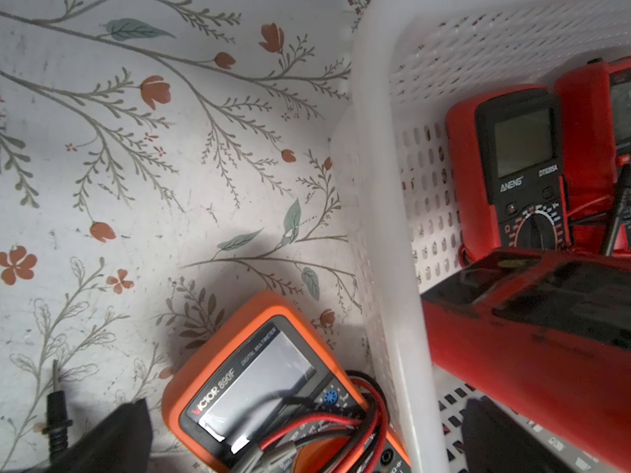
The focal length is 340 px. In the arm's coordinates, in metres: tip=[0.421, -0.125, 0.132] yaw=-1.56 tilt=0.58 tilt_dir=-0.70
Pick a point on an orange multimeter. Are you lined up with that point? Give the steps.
Orange multimeter: at (264, 373)
Going straight down, the gripper lands at: (241, 332)
Gap right in the picture ≈ 0.012 m
Gap up in the picture ≈ -0.022 m
Picture right, in the arm's axes = (cos(yaw), sin(yaw)) = (cos(-1.56), sin(-1.56)) = (0.011, -1.000)
Picture up, in the arm's axes = (-sin(yaw), cos(yaw)) = (1.000, 0.011)
Move = gap right × picture right + gap up × picture up = 0.012 × (0.011, -1.000) + (-0.022) × (1.000, 0.011) = (-0.022, -0.012) m
Target = tip + move = (0.421, -0.125) + (-0.022, -0.012) = (0.399, -0.137) m
Length of the move = √((-0.022)² + (-0.012)²) = 0.025 m
Lined up (within 0.02 m)? 0.025 ≥ 0.02, so no
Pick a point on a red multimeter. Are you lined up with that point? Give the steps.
Red multimeter: at (503, 126)
Going straight down, the gripper lands at: (241, 332)
Gap right in the picture ≈ 0.175 m
Gap up in the picture ≈ 0.109 m
Picture right, in the arm's axes = (cos(yaw), sin(yaw)) = (cos(-1.56), sin(-1.56)) = (0.011, -1.000)
Picture up, in the arm's axes = (-sin(yaw), cos(yaw)) = (1.000, 0.011)
Move = gap right × picture right + gap up × picture up = 0.175 × (0.011, -1.000) + 0.109 × (1.000, 0.011) = (0.111, -0.174) m
Target = tip + move = (0.421, -0.125) + (0.111, -0.174) = (0.532, -0.299) m
Length of the move = √(0.111² + (-0.174)²) = 0.206 m
Lined up (within 0.02 m)? 0.206 ≥ 0.02, so no
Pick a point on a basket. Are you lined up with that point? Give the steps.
Basket: at (467, 26)
Going straight down, the gripper lands at: (241, 332)
Gap right in the picture ≈ 0.083 m
Gap up in the picture ≈ 0.127 m
Picture right, in the arm's axes = (cos(yaw), sin(yaw)) = (cos(-1.56), sin(-1.56)) = (0.011, -1.000)
Picture up, in the arm's axes = (-sin(yaw), cos(yaw)) = (1.000, 0.011)
Move = gap right × picture right + gap up × picture up = 0.083 × (0.011, -1.000) + 0.127 × (1.000, 0.011) = (0.128, -0.082) m
Target = tip + move = (0.421, -0.125) + (0.128, -0.082) = (0.549, -0.207) m
Length of the move = √(0.128² + (-0.082)²) = 0.152 m
Lined up (within 0.02 m)? 0.152 ≥ 0.02, so no
